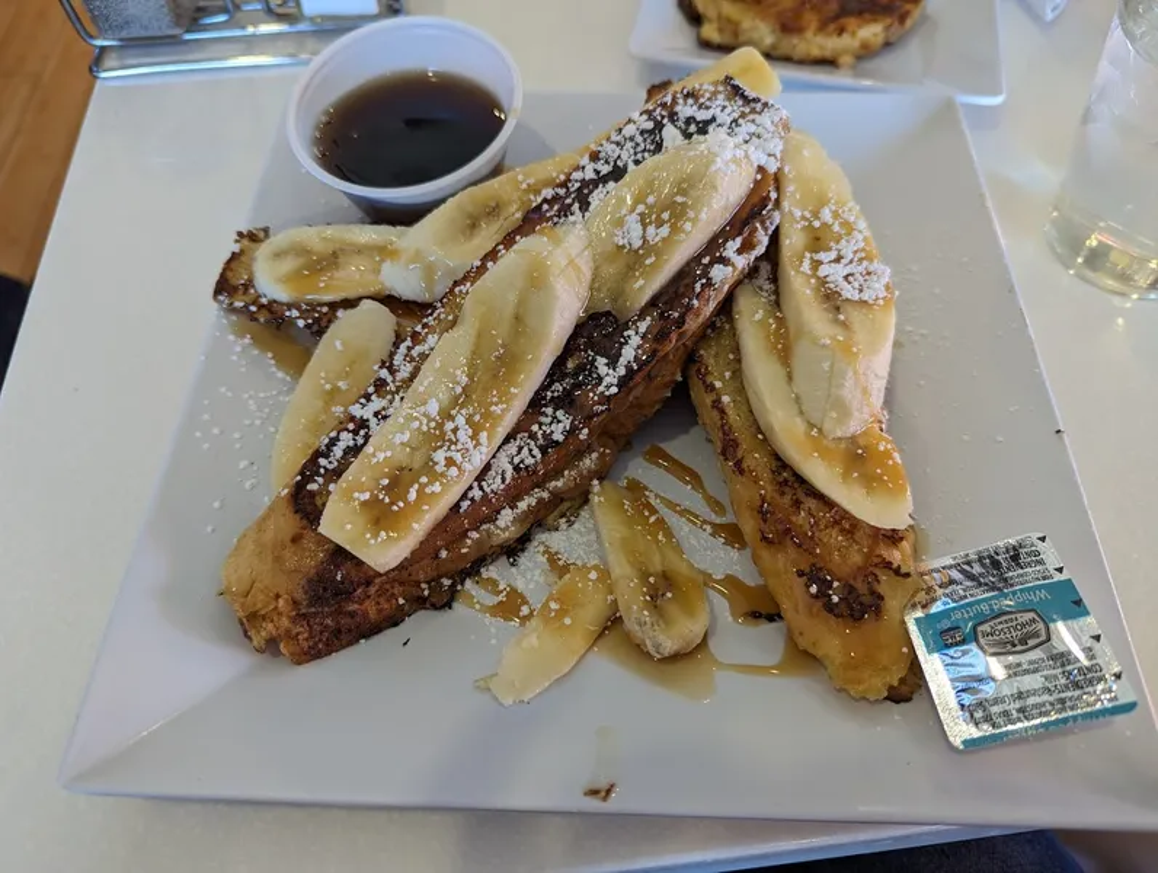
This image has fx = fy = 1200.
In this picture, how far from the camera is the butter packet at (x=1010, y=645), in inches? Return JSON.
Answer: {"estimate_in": 10.7}
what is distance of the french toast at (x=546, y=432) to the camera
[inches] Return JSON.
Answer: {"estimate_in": 11.9}
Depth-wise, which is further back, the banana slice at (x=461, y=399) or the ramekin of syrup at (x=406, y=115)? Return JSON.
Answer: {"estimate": "ramekin of syrup"}
